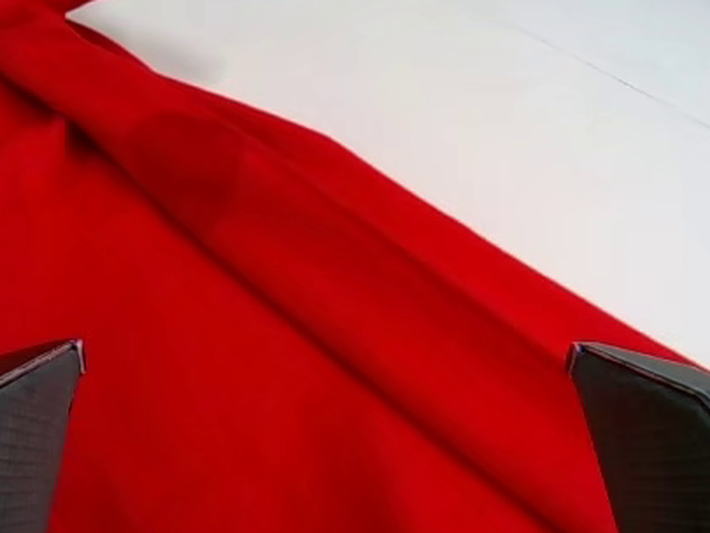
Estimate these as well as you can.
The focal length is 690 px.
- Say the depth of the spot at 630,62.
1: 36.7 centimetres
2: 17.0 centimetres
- 1
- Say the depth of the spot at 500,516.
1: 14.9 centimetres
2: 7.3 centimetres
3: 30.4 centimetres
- 1
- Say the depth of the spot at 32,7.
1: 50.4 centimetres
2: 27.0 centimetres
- 2
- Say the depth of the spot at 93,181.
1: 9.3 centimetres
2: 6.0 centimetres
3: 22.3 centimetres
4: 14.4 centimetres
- 3
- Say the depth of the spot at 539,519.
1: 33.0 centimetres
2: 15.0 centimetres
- 2
